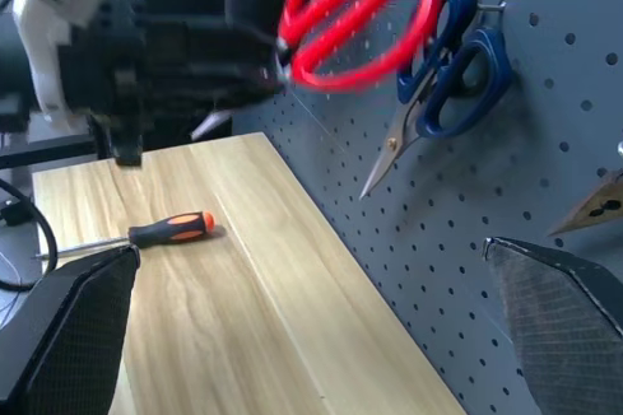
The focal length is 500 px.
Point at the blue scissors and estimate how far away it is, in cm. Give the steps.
Position in the image: (424, 89)
Edges: (398, 84), (478, 121)
Size in the image = sqrt((478 - 398)**2 + (121 - 84)**2) = 88 px
Actual size ~ 5.3 cm
Distance from the camera = focal length * actual size / size in the image = 500 * 5.3 / 88 = 30.1 cm
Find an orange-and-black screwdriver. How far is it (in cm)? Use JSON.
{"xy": [185, 228], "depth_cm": 49.9}
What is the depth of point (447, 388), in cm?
39.3
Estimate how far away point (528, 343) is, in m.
0.091
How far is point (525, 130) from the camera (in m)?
0.268
